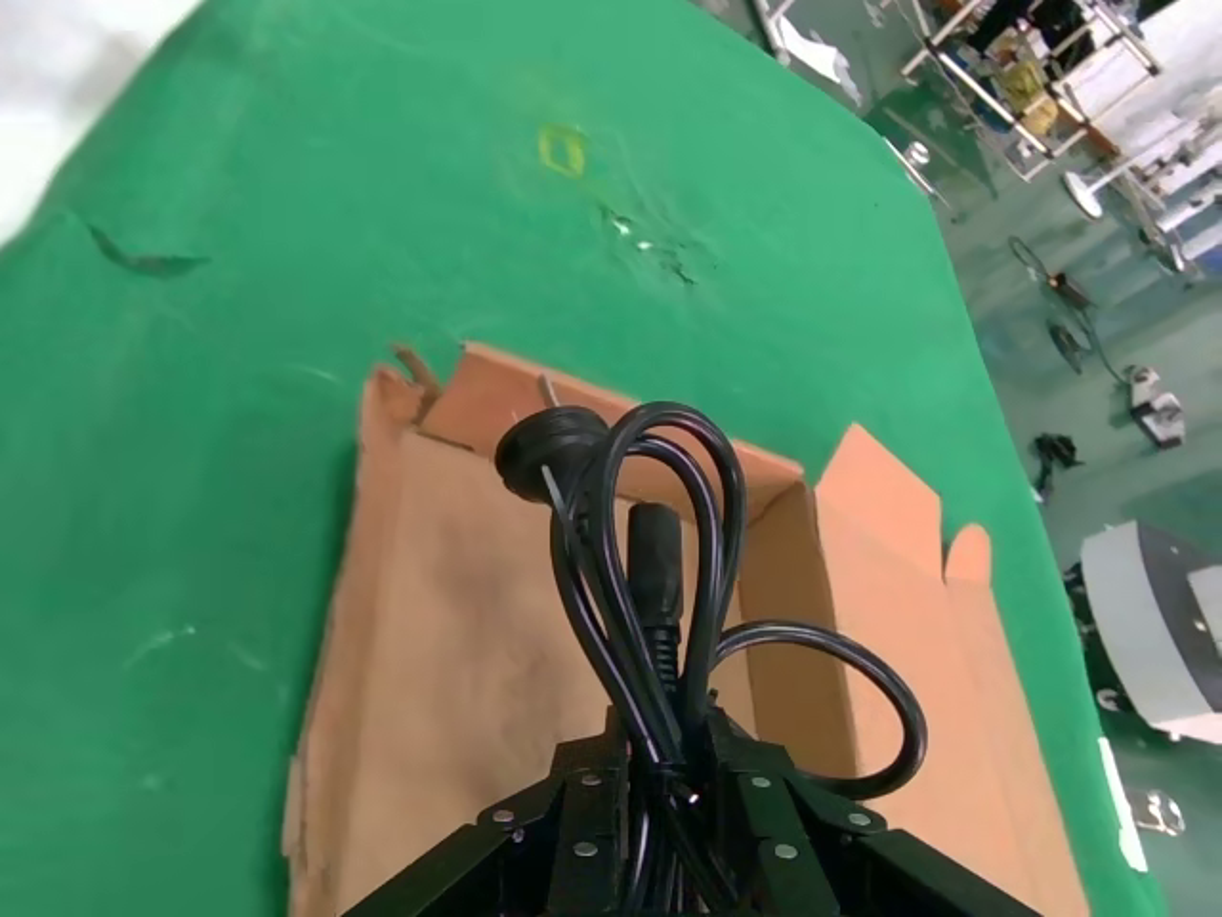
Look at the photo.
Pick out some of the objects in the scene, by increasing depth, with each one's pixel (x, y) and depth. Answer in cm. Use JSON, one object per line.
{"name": "open cardboard box", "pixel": [451, 669], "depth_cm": 27.4}
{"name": "white and black machine", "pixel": [1154, 597], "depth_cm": 183.0}

